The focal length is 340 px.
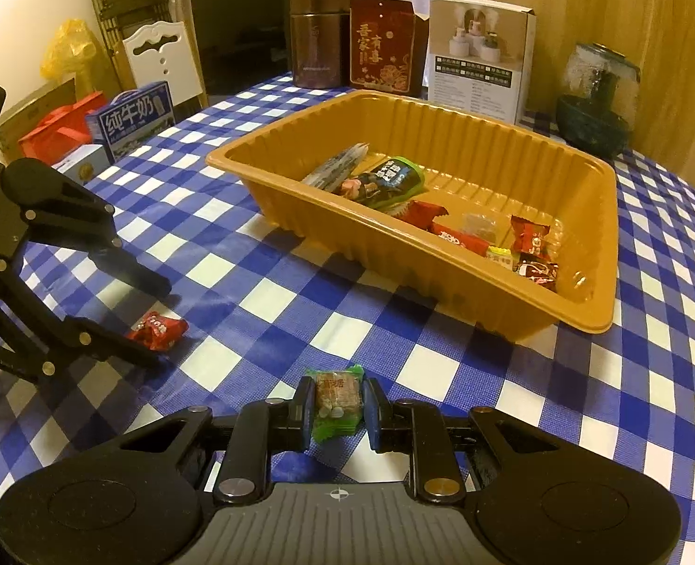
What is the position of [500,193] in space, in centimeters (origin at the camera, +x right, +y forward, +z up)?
(14.4, 30.2, 8.6)

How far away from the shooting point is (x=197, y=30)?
732mm

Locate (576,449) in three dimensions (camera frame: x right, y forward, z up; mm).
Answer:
(52, 60, -36)

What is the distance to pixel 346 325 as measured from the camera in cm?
20.6

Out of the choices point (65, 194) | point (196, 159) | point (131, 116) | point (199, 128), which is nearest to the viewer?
point (65, 194)

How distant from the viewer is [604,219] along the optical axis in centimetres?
17.5

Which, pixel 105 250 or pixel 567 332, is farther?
pixel 567 332

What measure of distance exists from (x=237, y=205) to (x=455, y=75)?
0.354 metres

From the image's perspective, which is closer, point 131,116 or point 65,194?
point 65,194

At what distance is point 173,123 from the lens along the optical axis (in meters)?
0.828

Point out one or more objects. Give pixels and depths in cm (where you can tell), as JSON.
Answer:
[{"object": "green candy", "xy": [337, 402], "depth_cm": 13.0}, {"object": "glass jar", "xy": [597, 98]}, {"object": "white product box", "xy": [477, 55], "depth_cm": 37.4}, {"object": "red gift box", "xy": [380, 46], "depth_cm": 45.8}]

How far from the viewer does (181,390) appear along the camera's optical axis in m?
0.174

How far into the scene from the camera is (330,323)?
0.208 m

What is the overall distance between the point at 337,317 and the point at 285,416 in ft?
0.397

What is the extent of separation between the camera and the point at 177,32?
1.069 m

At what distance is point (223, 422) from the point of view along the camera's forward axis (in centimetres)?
8.3

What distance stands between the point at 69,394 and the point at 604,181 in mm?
413

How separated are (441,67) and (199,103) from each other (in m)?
1.354
